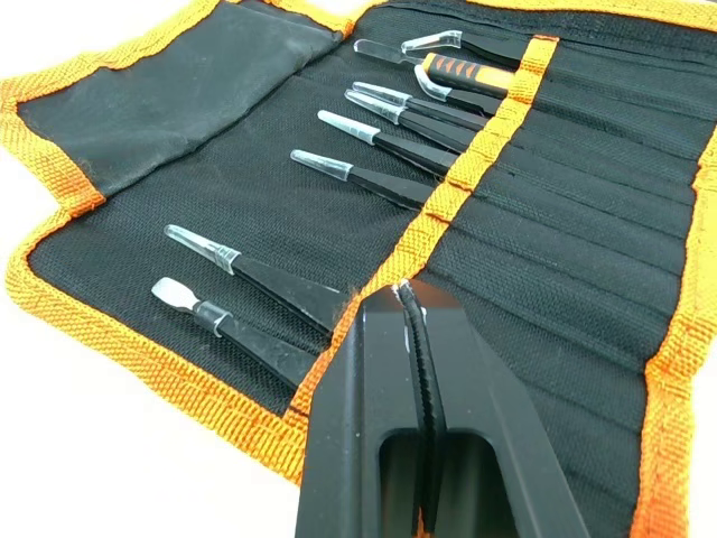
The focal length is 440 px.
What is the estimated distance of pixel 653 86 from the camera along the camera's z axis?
0.527 ft

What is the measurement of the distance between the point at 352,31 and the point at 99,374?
0.558 feet

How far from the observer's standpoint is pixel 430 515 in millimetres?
61

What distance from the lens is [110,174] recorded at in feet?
0.44

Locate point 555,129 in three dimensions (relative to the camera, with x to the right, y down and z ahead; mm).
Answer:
(69, -48, 151)

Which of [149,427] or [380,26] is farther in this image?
[380,26]

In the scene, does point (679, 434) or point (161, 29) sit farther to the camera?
point (161, 29)

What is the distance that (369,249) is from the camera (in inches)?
4.99

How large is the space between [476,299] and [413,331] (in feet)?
0.14

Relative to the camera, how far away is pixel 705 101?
0.15 metres

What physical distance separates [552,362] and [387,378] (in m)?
0.06

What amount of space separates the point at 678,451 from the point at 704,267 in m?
0.05

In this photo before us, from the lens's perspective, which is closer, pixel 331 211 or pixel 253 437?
pixel 253 437

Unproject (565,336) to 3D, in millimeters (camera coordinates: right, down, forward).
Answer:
(50, 17, 106)

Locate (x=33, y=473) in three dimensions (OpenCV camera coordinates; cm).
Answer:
(-6.5, 4.1, 8.6)

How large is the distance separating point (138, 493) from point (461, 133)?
13.3cm

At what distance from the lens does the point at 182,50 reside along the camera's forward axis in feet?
0.60

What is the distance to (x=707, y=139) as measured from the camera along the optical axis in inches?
5.67

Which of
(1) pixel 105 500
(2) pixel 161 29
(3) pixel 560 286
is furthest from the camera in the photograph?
(2) pixel 161 29

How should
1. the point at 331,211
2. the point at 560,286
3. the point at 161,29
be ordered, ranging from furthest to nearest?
the point at 161,29 → the point at 331,211 → the point at 560,286

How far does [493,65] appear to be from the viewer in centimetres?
17.5

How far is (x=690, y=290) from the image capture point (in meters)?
0.11

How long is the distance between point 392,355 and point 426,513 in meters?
0.02
